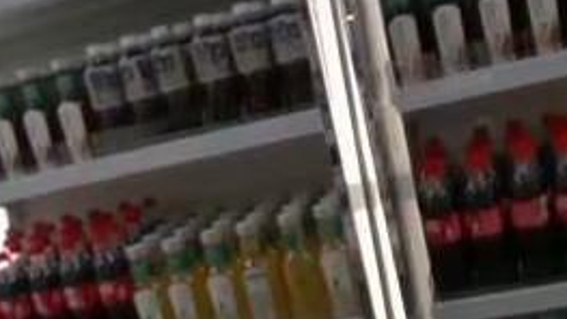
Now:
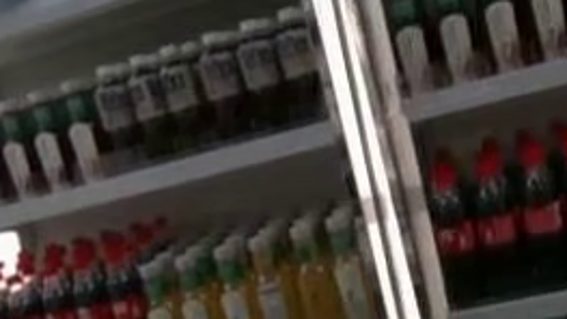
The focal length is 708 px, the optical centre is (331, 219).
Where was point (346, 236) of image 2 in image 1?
[333, 223]
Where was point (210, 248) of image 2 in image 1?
[197, 232]
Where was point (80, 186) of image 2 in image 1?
[68, 165]
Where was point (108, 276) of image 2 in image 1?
[95, 257]
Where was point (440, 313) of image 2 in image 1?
[425, 303]
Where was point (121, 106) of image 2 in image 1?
[111, 86]
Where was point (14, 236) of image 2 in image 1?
[2, 212]
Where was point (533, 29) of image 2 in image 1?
[526, 21]
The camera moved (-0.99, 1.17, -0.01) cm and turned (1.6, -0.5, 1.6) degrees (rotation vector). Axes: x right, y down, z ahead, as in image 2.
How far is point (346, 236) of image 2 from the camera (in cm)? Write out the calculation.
Same point in image 1: (333, 223)
Lens distortion: small
With the camera's turn undone = (333, 223) rotated by (-1.6, 0.5, -1.6) degrees = (340, 243)
Disparity in y = 243 - 236 = 7 px, too small to triangulate
Depth ≈ 121.1 cm
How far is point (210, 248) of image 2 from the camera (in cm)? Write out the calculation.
Same point in image 1: (197, 232)
Lens distortion: small
With the camera's turn undone = (197, 232) rotated by (-1.6, 0.5, -1.6) degrees = (204, 255)
Disparity in y = 255 - 248 = 7 px, too small to triangulate
Depth ≈ 135.7 cm
